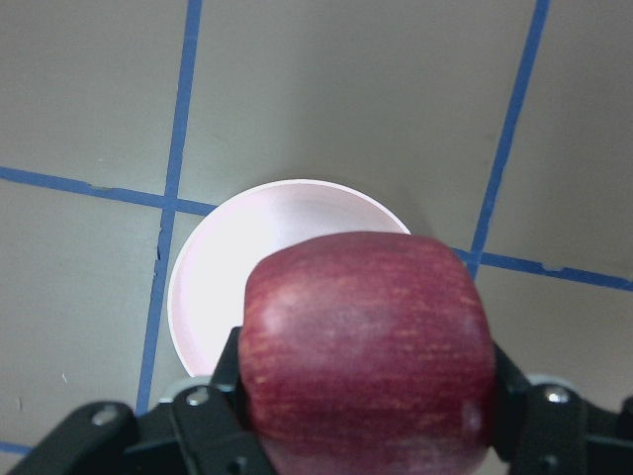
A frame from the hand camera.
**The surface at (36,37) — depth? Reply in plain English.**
Depth: 33.0 cm.

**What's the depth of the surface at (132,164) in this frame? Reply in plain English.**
34.7 cm or so.

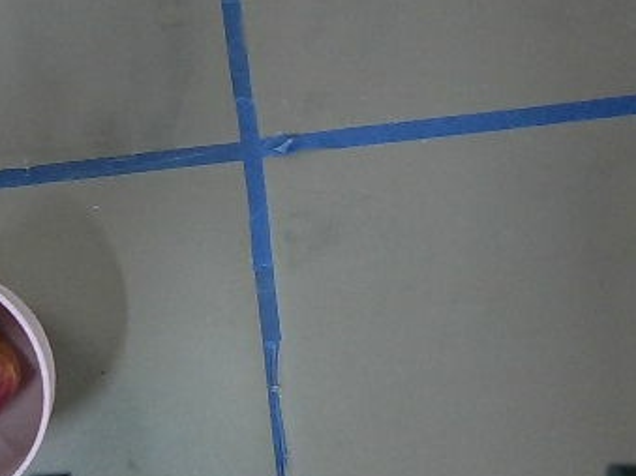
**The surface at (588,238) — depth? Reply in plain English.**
Depth: 45.0 cm.

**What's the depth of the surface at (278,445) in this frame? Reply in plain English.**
46.5 cm or so.

